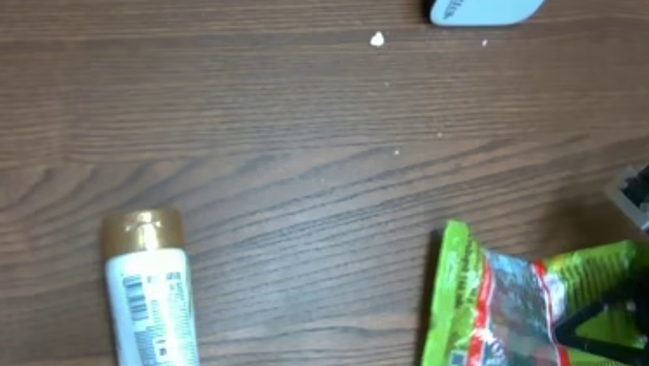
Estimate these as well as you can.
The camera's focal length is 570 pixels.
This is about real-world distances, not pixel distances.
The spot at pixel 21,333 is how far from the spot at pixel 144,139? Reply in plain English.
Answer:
Straight-line distance, the spot at pixel 144,139 to the spot at pixel 21,333: 14.6 centimetres.
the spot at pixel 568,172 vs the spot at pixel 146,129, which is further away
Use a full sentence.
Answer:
Of the pair the spot at pixel 568,172 and the spot at pixel 146,129, the one farther out is the spot at pixel 568,172.
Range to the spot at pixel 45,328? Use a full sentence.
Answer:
Measured from the camera, the spot at pixel 45,328 is 33.8 centimetres away.
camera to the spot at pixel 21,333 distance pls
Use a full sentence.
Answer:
From the lens, the spot at pixel 21,333 is about 33.5 centimetres away.
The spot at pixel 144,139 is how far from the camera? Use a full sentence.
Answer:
From the viewpoint of this photo, the spot at pixel 144,139 is 38.3 centimetres away.
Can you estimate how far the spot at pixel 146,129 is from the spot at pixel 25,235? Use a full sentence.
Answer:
The spot at pixel 146,129 lies at a distance from the spot at pixel 25,235 of about 10.3 centimetres.
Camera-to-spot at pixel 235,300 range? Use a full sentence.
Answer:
In this image, the depth of the spot at pixel 235,300 is roughly 36.8 centimetres.
